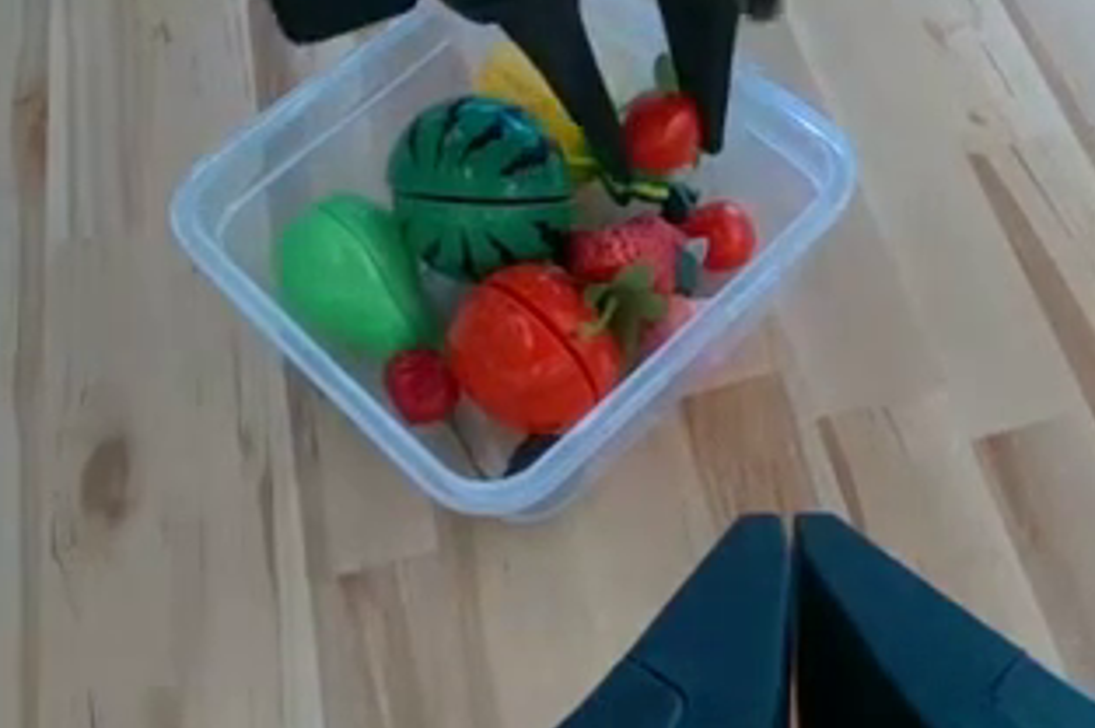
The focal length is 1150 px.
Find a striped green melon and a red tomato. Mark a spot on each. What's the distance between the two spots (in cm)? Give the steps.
Striped green melon: at (477, 169), depth: about 36.7 cm
Red tomato: at (662, 113), depth: about 35.5 cm
Difference in the image plane: about 6.1 cm
Depth difference = 36.7 - 35.5 = 1.2 cm
Total distance = sqrt(difference in the image plane^2 + depth difference^2) = sqrt(6.1^2 + 1.2^2) = 6.2 cm
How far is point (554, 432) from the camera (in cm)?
36.6
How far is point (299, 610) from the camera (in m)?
0.366
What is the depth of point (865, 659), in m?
0.077
